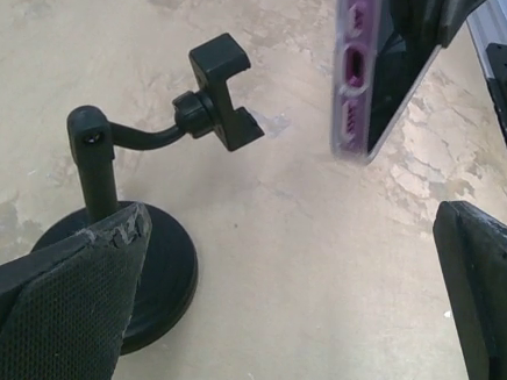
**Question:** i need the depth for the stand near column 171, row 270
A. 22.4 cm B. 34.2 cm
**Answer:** B.

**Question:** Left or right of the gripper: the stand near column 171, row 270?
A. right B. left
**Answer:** B.

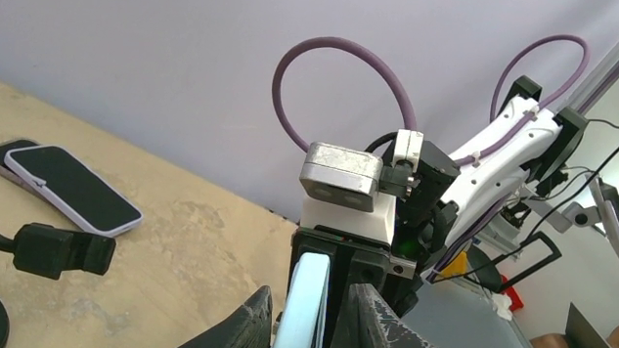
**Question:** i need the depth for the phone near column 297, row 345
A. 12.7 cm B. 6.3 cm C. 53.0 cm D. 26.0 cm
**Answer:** A.

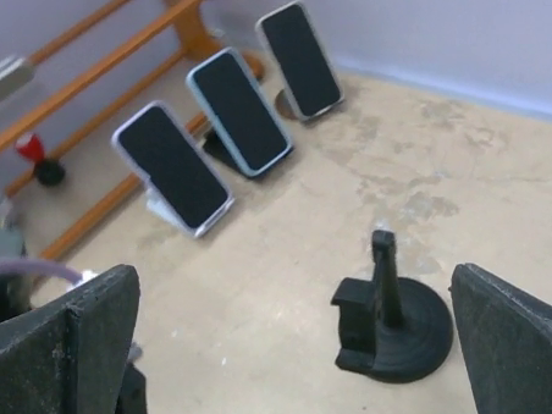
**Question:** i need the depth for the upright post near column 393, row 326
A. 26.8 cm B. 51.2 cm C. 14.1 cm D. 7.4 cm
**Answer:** B.

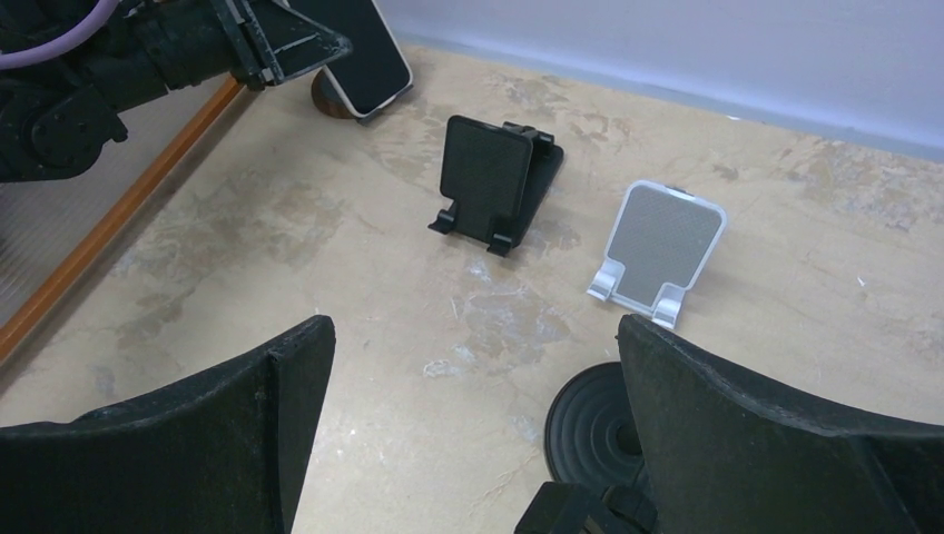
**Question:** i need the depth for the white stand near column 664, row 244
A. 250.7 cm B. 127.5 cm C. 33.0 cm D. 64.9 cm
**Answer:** C.

